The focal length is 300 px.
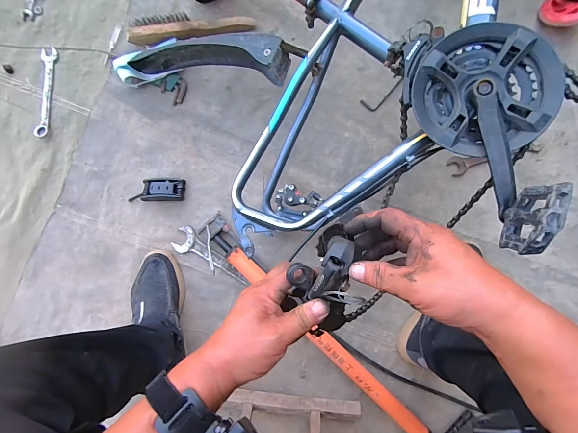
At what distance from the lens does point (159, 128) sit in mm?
642

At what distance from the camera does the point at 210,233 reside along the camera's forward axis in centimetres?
60.4

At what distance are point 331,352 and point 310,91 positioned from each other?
1.669ft

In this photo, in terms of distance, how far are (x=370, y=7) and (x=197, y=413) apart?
2.495ft

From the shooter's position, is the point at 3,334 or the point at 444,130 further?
the point at 3,334

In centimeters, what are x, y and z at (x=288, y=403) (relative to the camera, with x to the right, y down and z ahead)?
(-0.2, 38.2, 61.7)

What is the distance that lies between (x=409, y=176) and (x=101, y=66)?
2.262 ft

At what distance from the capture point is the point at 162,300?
0.593 meters

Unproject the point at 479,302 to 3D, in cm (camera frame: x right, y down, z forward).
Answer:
(13.7, 6.2, 21.7)

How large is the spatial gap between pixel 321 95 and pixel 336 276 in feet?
1.569

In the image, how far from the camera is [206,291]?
25.46 inches

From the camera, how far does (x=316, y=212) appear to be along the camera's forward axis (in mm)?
441

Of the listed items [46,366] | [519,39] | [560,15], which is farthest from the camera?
[560,15]

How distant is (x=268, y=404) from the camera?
61.1cm

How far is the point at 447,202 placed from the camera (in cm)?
64.6

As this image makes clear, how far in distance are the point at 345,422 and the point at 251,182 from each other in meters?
0.540

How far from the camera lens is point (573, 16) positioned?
592 millimetres

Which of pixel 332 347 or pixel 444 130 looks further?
pixel 332 347

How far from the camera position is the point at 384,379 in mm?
627

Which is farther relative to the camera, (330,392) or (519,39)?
(330,392)

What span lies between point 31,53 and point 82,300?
0.528 metres

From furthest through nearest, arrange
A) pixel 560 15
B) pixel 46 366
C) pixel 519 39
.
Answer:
pixel 560 15
pixel 519 39
pixel 46 366

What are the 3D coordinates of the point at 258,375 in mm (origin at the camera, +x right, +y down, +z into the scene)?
(-28, 144, 273)
